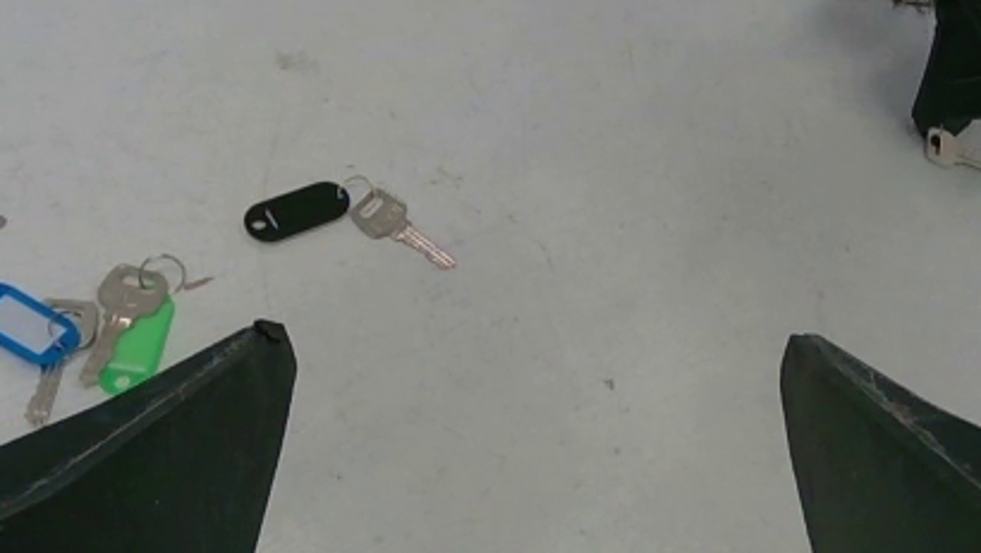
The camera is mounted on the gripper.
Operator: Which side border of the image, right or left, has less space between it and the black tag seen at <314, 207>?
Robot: Left.
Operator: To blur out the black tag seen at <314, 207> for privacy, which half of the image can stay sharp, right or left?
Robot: Right.
